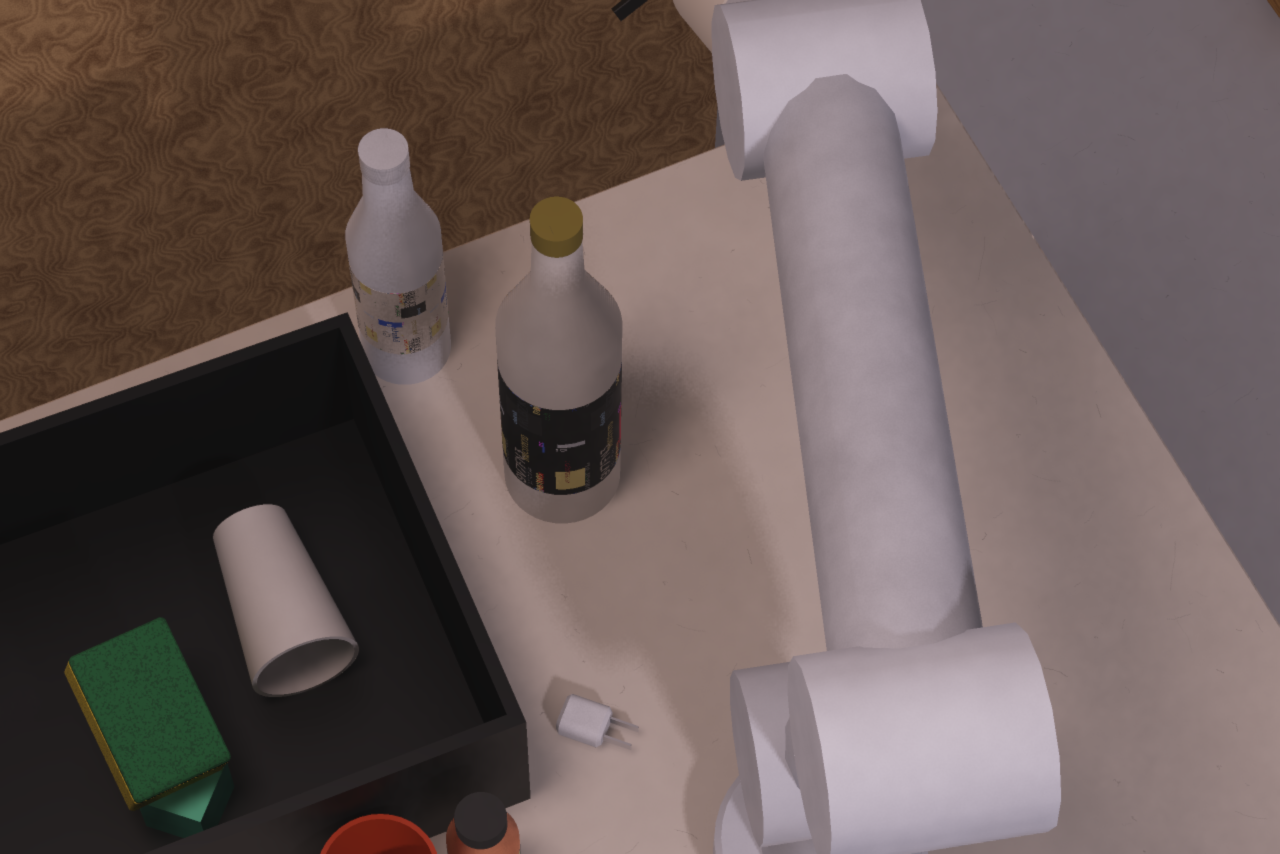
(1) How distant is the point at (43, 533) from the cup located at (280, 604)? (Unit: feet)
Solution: 0.6 feet
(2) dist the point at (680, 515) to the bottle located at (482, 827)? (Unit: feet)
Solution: 1.0 feet
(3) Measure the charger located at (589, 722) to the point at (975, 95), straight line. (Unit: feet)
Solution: 4.0 feet
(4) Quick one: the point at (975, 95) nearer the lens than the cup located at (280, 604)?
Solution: no
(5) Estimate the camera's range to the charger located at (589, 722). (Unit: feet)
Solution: 5.7 feet
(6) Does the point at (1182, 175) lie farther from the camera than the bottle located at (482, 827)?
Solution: yes
